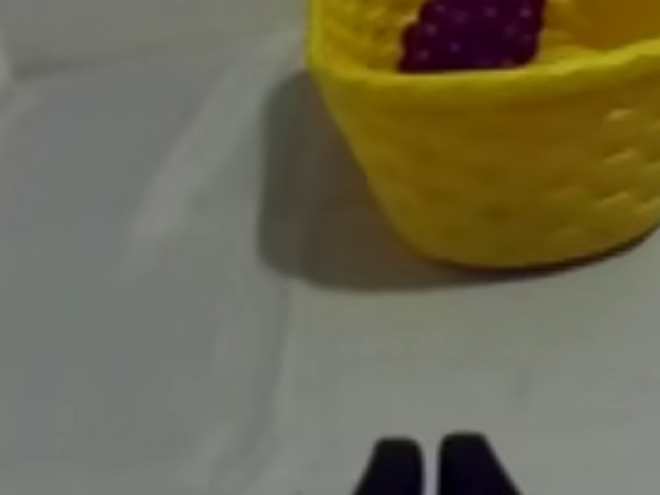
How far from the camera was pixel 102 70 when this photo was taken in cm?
73.5

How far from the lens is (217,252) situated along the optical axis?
0.50m

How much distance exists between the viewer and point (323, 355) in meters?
0.42

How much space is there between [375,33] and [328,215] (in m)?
0.12

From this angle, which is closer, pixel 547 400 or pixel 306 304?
pixel 547 400

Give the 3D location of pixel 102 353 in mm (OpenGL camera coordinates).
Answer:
(-114, -52, -464)

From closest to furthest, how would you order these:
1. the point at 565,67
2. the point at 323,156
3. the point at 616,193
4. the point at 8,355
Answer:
the point at 565,67, the point at 616,193, the point at 8,355, the point at 323,156

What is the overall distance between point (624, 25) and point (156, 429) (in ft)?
1.09

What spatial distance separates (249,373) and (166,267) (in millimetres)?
105

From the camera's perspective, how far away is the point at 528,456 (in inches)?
14.01

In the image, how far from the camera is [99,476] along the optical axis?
15.73 inches

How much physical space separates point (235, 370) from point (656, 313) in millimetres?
190

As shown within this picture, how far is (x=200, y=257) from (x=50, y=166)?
0.19 meters

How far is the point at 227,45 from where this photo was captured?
2.304ft

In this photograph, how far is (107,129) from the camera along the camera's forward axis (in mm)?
649

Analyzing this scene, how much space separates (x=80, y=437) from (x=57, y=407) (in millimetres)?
26

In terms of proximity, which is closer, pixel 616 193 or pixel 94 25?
pixel 616 193

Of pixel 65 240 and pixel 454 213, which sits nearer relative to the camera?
pixel 454 213

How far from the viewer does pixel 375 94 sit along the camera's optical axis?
1.245ft

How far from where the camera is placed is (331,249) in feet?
1.58

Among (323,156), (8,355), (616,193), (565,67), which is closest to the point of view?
(565,67)

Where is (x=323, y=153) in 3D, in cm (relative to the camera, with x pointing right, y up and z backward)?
(-0.4, 5.4, -55.1)

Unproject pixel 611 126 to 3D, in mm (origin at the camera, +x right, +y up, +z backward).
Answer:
(118, 51, -386)
